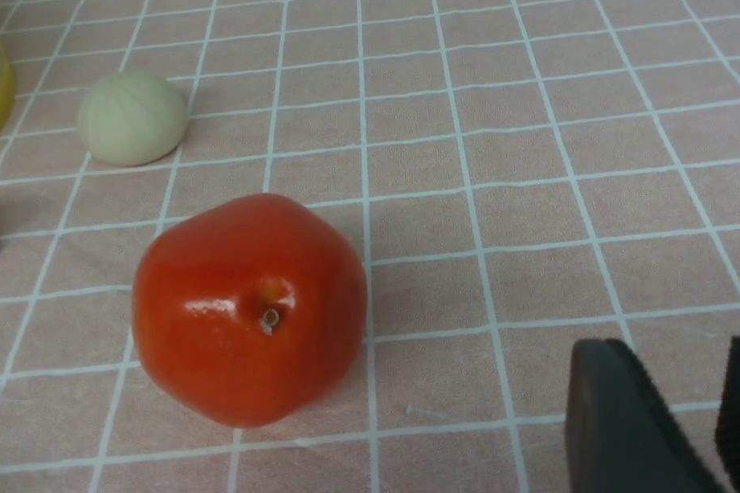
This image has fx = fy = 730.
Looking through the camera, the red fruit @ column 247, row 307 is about 22.0 centimetres away.
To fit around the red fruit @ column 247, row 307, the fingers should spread 7.8 centimetres.
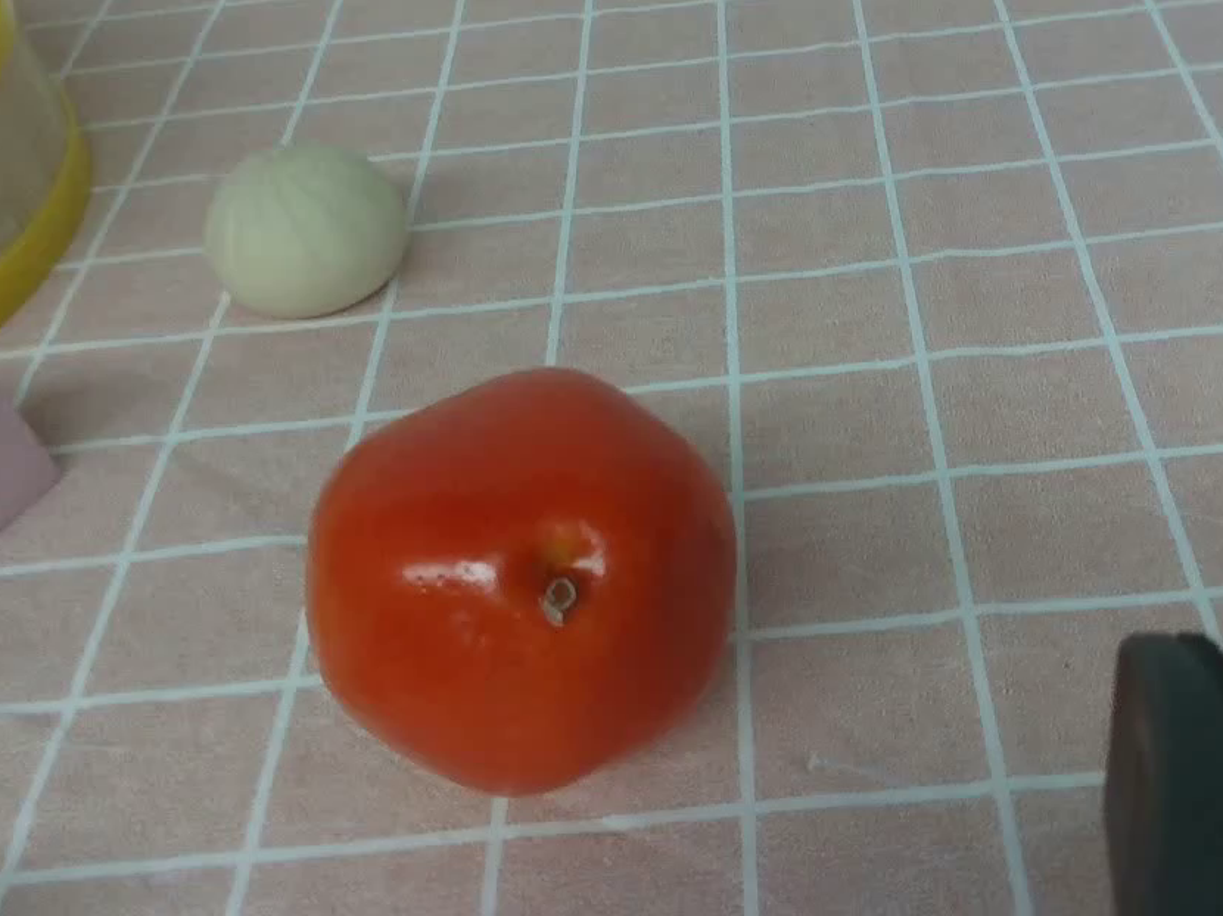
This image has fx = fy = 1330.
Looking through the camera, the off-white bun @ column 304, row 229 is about 36.1 centimetres away.
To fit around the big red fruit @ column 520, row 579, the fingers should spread 7.8 centimetres.
